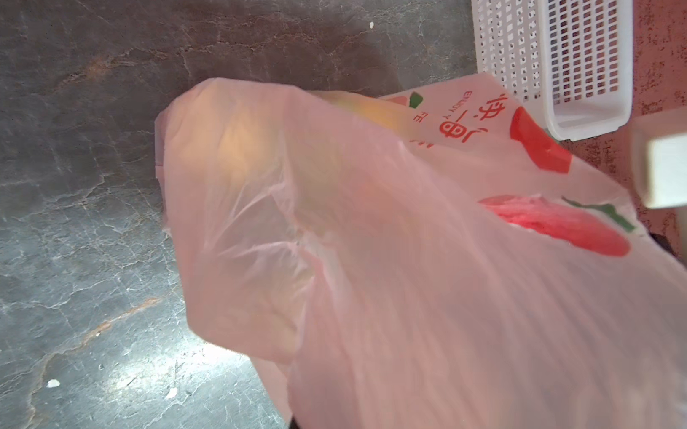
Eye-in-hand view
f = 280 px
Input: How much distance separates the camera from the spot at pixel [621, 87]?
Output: 18.8 inches
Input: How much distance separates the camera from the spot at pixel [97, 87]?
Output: 7.8 inches
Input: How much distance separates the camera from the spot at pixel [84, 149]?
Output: 7.6 inches
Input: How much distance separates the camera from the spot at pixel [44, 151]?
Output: 7.1 inches
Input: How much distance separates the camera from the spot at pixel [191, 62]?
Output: 9.1 inches
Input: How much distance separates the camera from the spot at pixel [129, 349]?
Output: 8.3 inches
